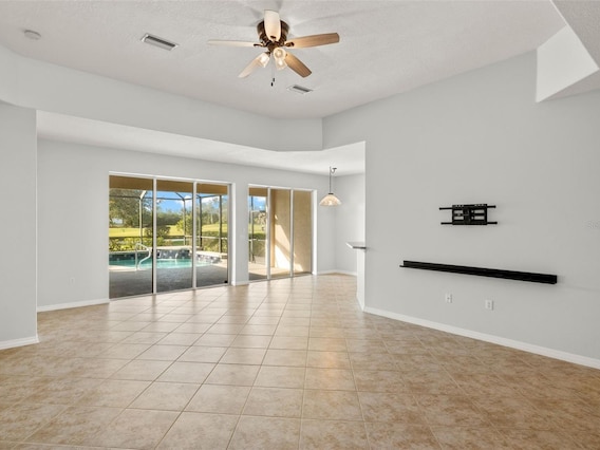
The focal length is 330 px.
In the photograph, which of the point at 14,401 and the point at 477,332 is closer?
the point at 14,401

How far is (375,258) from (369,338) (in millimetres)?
1488

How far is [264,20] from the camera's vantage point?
2.95 metres

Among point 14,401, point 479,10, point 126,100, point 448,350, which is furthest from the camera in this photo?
point 126,100

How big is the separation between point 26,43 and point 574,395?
20.9 ft

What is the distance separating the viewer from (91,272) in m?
5.79

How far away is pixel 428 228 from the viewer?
472cm

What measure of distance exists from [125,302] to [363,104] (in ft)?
17.9

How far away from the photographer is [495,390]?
2.93m

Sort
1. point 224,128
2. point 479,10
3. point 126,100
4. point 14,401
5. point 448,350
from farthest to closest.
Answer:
point 224,128 → point 126,100 → point 448,350 → point 479,10 → point 14,401

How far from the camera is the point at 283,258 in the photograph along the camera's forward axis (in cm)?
897

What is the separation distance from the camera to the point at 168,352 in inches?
144

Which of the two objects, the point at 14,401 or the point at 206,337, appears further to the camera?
the point at 206,337

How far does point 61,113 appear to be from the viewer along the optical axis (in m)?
4.09

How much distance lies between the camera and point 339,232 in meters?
9.66

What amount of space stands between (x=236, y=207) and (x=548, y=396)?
6.24 meters

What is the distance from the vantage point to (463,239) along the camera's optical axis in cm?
437

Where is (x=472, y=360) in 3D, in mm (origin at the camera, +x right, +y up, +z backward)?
(1809, -1429, -3568)

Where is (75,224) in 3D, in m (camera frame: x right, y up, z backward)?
(-3.94, 0.01, -5.64)

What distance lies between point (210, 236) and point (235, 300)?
1.99 meters

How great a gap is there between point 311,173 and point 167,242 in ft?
13.9

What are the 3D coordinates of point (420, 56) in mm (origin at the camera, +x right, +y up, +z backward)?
(1401, 1962, -3926)

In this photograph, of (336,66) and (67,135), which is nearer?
(336,66)
